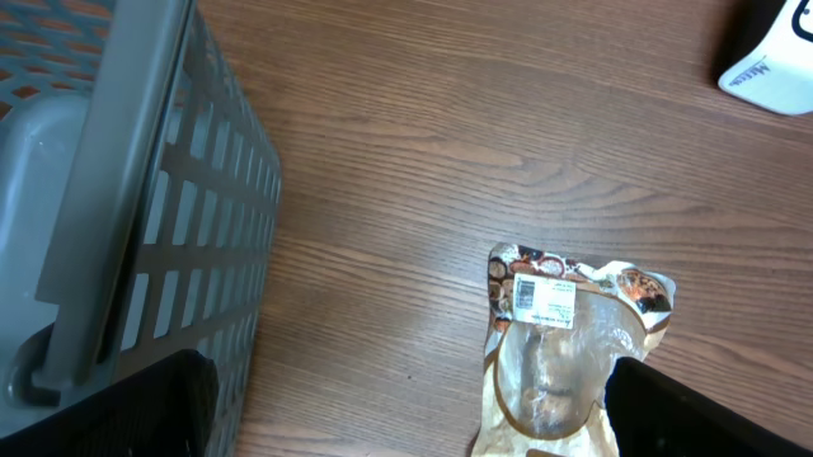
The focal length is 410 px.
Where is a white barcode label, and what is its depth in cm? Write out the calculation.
Location: (543, 293)
Opposite edges: (513, 296), (573, 305)
Size in pixels = √((573 - 513)² + (305 - 296)²) = 61 px
Actual size ≈ 4.8 cm
Distance from the camera = focal length × actual size / size in pixels = 410 × 4.8 / 61 = 32.3 cm
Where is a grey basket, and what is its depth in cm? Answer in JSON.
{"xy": [140, 160], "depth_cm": 10.2}
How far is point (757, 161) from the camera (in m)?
0.388
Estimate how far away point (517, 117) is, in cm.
38.7
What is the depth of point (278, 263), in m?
0.373
